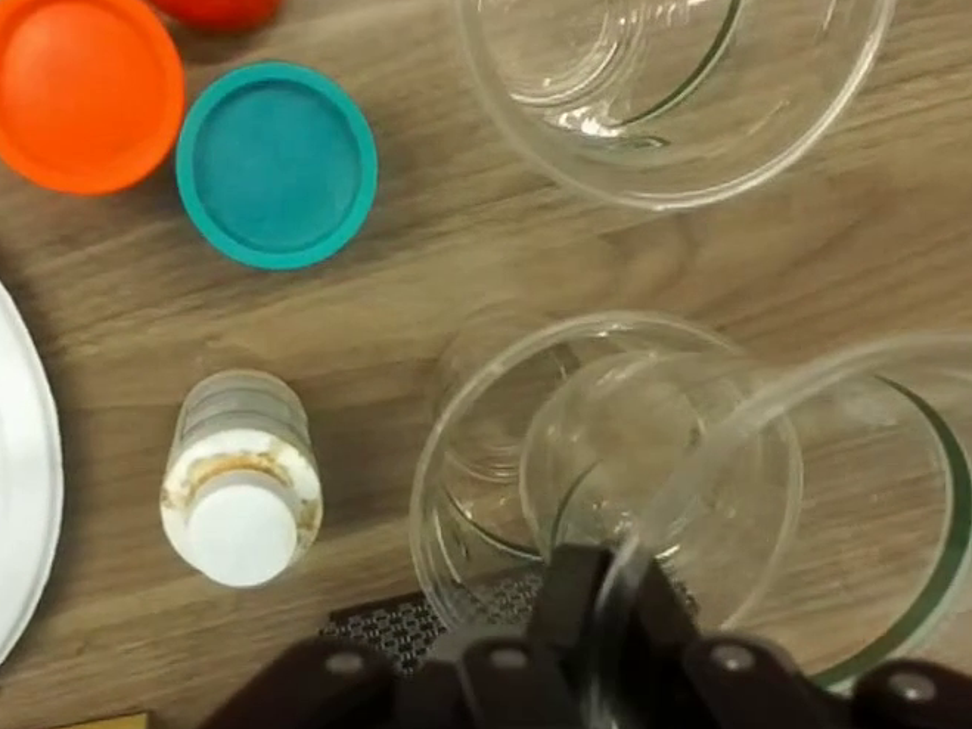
**Question:** If you cut out the orange lid @ (78,95) and the white bottle @ (244,501) and pasted them in a row keeping their left-to-right order, which would be leftmost, the white bottle @ (244,501) or the orange lid @ (78,95)?
**Answer:** the orange lid

**Question:** Trimming the image upward from its lower edge, which of the teal lid @ (276,154) or the white bottle @ (244,501) is the last to be trimmed off?
**Answer:** the teal lid

